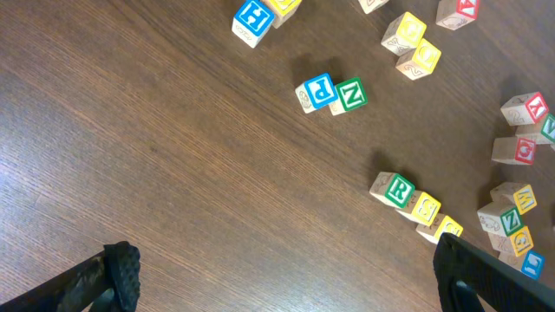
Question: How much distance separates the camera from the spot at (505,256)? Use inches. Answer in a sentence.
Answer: I'd say 14.6 in.

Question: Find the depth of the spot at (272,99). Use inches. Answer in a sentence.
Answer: The spot at (272,99) sits about 12.1 in away.

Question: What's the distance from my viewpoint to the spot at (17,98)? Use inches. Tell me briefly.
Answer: Somewhere near 10.0 in.

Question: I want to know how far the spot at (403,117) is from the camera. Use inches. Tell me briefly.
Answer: About 13.6 in from the camera.

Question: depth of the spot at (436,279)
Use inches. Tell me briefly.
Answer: About 3.4 in from the camera.

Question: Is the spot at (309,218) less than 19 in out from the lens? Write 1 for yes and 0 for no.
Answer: 1

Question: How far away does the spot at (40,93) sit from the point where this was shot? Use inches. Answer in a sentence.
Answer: It's 10.1 in away.

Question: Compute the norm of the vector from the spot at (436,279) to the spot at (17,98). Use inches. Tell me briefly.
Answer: 13.5 in

